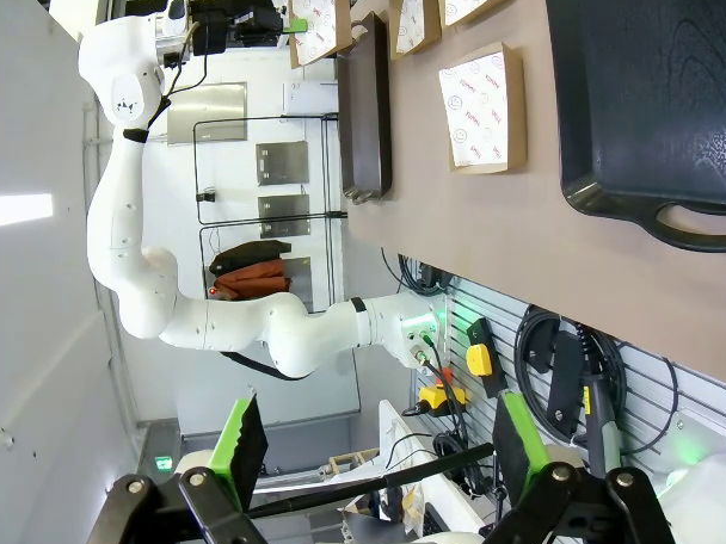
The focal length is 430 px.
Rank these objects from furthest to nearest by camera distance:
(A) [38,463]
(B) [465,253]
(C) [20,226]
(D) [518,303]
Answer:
(C) [20,226] → (A) [38,463] → (D) [518,303] → (B) [465,253]

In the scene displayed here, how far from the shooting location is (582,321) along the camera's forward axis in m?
0.385

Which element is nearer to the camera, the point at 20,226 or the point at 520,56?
the point at 520,56

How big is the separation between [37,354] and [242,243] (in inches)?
84.88

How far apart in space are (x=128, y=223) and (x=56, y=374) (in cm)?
273.1

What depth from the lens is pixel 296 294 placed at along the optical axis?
430.5 cm

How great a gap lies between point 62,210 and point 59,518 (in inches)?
90.45

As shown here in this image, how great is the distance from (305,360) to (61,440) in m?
2.648

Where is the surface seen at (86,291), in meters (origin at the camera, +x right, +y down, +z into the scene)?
(-2.428, 0.156, 3.269)

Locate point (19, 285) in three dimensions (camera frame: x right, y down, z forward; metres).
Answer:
(-2.161, 0.067, 2.116)

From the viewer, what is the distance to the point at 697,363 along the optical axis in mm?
257

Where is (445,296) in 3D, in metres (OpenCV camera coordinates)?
(0.185, 0.054, 0.954)

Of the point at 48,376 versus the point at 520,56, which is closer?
the point at 520,56

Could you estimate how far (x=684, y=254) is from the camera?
0.877 feet

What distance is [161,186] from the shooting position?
380.1 centimetres

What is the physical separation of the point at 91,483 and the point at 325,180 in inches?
136.85

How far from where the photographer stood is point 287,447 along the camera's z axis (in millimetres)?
4476

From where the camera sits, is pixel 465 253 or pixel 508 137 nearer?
pixel 508 137

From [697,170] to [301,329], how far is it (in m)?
0.778

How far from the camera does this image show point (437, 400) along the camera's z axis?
89.6 centimetres

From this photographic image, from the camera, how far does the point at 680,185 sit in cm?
25.8

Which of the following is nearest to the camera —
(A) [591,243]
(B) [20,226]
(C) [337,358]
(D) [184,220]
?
(A) [591,243]

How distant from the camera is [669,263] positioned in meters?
0.282
